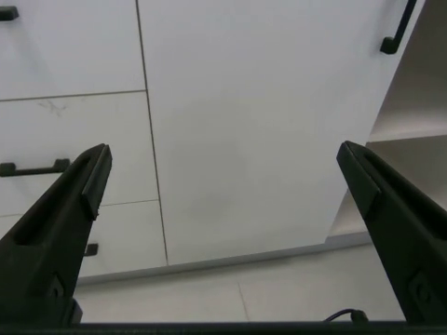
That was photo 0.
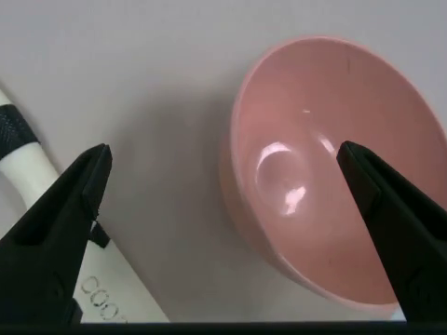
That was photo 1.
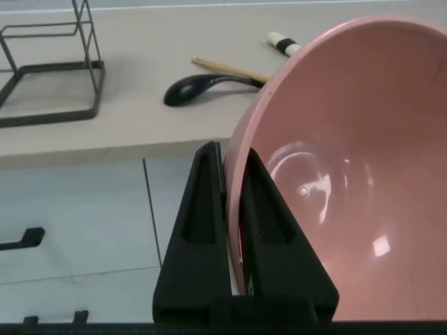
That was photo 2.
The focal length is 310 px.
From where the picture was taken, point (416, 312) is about 15.2 centimeters away.
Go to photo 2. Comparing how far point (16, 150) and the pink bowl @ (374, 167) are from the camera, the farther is point (16, 150).
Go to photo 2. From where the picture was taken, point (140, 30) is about 60.4 centimeters away.
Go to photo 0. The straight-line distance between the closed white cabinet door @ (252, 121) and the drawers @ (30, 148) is 34.9 centimeters.
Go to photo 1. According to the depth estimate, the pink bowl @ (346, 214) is 22.3 centimeters from the camera.
